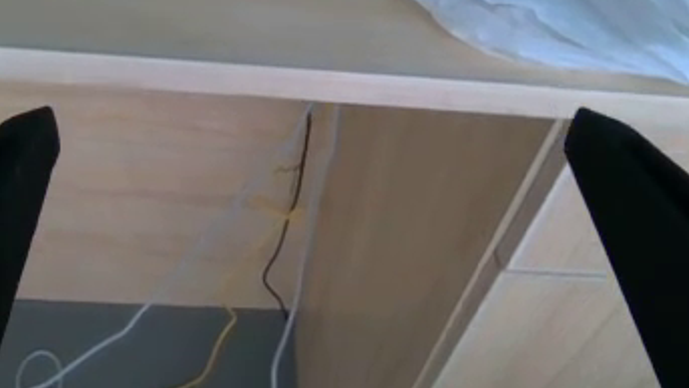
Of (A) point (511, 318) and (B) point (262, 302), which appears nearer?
(A) point (511, 318)

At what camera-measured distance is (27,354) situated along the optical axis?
3.572ft

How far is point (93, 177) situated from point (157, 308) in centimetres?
32.4

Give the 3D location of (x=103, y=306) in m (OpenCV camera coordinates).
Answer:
(-0.432, 0.203, 1.162)

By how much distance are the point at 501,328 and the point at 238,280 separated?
2.420ft

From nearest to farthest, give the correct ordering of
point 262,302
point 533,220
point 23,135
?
point 23,135, point 533,220, point 262,302

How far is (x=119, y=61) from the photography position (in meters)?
0.286

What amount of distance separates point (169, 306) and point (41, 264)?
0.240m

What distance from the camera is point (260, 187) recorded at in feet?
3.271

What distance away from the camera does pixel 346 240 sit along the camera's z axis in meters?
0.828

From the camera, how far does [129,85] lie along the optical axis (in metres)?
0.294

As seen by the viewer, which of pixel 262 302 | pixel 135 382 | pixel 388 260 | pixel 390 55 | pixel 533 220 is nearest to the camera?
pixel 390 55

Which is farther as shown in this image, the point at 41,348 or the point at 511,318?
the point at 41,348

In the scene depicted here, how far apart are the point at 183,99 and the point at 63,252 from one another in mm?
395

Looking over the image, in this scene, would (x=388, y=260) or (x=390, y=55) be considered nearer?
(x=390, y=55)

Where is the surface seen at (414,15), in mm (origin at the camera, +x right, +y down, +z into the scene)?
(37, -95, 354)

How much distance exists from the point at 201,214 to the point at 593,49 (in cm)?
78.8

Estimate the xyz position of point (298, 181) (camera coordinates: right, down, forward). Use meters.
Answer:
(-0.070, -0.018, 0.988)

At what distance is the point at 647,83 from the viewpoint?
34.0 cm

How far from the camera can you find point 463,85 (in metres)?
0.318

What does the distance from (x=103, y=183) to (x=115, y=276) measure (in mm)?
233

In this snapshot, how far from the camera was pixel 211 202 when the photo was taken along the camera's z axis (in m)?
1.012

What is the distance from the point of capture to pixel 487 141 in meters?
0.455
